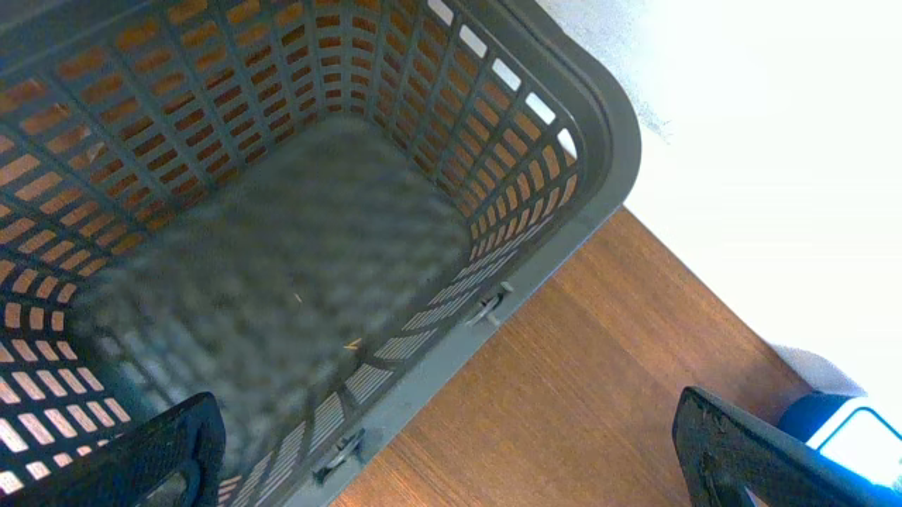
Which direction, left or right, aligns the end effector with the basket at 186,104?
left
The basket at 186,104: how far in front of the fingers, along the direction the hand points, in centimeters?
about 29.5 cm
